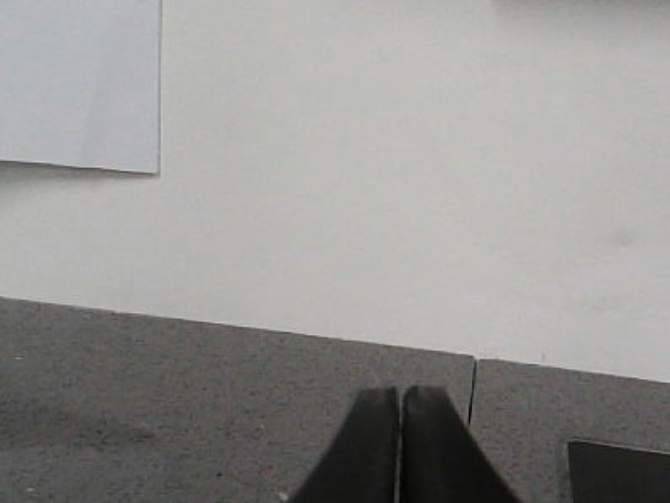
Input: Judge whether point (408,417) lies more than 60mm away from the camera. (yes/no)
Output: yes
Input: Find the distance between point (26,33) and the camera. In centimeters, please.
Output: 61.2cm
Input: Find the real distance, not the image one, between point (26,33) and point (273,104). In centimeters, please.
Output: 18.2cm
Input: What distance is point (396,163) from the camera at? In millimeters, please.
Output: 585mm
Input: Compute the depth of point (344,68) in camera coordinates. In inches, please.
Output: 22.5in
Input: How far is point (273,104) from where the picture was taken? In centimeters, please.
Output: 59.2cm
